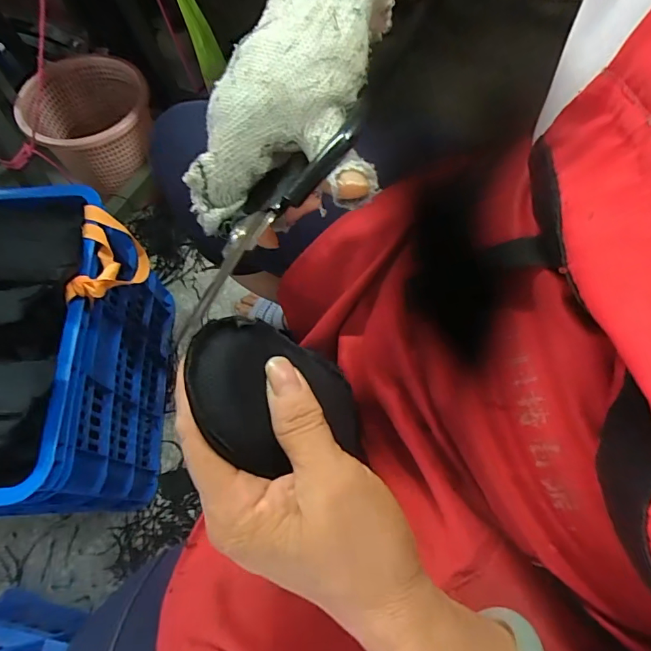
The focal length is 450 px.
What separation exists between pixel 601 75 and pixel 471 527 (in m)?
0.253

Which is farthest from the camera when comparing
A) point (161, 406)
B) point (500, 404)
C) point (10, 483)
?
point (161, 406)

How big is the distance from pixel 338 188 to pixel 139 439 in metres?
0.661

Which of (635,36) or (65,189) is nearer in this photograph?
(635,36)

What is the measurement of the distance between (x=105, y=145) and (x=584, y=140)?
81.3cm

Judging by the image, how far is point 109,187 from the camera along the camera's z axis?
883mm

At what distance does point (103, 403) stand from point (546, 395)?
1.914 feet

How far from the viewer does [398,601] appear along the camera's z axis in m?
0.174

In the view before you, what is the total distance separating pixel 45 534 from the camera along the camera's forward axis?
0.727 metres

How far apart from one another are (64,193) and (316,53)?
532 millimetres

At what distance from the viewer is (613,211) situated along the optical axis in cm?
18.3

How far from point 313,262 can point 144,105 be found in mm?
688

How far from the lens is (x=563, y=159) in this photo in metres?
0.216

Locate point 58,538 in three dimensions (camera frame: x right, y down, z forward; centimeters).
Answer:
(-42.9, 34.3, 72.9)

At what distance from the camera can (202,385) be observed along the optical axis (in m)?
0.174

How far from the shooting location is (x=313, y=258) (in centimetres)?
46.2

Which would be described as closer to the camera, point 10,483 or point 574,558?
point 574,558

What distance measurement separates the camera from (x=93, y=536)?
0.732 m

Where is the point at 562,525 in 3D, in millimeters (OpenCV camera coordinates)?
(126, 107, 240)

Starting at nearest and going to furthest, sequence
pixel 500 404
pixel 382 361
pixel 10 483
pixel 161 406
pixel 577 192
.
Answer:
pixel 577 192, pixel 500 404, pixel 382 361, pixel 10 483, pixel 161 406

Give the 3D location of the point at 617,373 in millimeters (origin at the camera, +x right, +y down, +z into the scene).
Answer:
(137, 23, 212)

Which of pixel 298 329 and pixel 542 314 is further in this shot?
pixel 298 329

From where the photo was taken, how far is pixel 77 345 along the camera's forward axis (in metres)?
0.562
